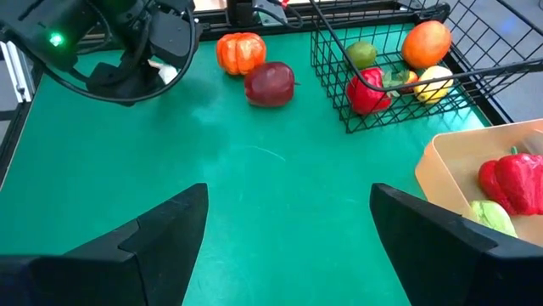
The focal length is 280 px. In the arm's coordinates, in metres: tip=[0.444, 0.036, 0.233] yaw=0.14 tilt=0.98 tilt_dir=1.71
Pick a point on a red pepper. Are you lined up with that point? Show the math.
Red pepper: pixel (512, 174)
Spot straight below the gripper: (280, 292)
Gap right in the picture ≈ 0.277 m
Gap up in the picture ≈ 0.117 m
Picture right, in the arm's axes = (cos(yaw), sin(yaw)) = (cos(0.14), sin(0.14)) = (0.990, 0.140)
Picture up, in the arm's axes = (-sin(yaw), cos(yaw)) = (-0.140, 0.990)
Move = gap right · picture right + gap up · picture up = 0.277 · (0.990, 0.140) + 0.117 · (-0.140, 0.990) = (0.258, 0.155) m
New position = tip + move = (0.444, 0.036) + (0.258, 0.155) = (0.702, 0.191) m
Length of the move = √(0.258² + 0.155²) = 0.301 m
Lined up (within 0.02 m)? 0.301 ≥ 0.02, so no
